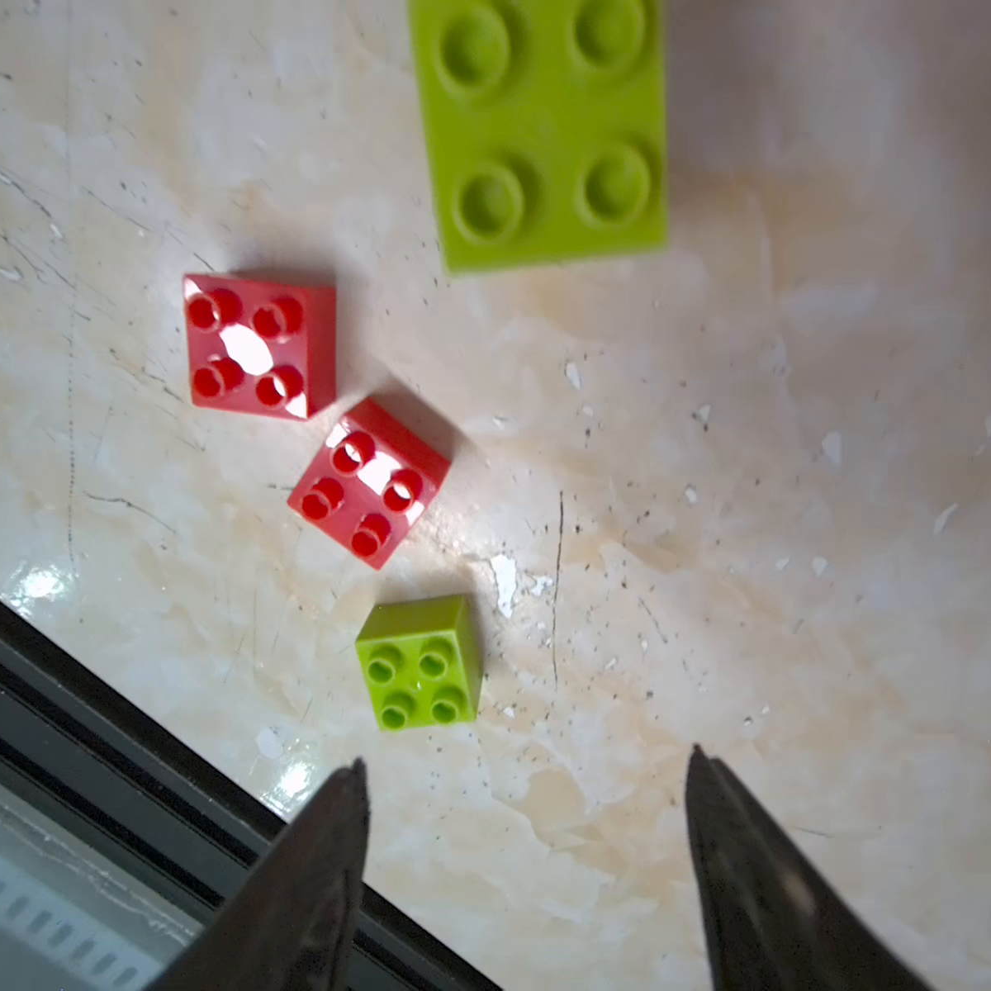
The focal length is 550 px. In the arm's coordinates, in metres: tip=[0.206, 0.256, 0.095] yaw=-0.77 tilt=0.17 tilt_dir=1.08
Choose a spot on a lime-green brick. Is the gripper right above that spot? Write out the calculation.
Lime-green brick: pixel (541, 77)
Spot straight below the gripper: (541, 563)
Offset right in the image ≈ 0.000 m
Offset up in the image ≈ 0.106 m
Image right, in the arm's axes = (cos(yaw), sin(yaw)) = (cos(-0.77), sin(-0.77)) = (0.718, -0.696)
Image up, in the arm's axes = (-sin(yaw), cos(yaw)) = (0.696, 0.718)
Move = offset right · image right + offset up · image up = 0.000 · (0.718, -0.696) + 0.106 · (0.696, 0.718) = (0.074, 0.076) m
Target = tip + move = (0.206, 0.256) + (0.074, 0.076) = (0.280, 0.332) m
Length of the move = √(0.074² + 0.076²) = 0.106 m
Lined up (within 0.02 m)? 0.106 ≥ 0.02, so no
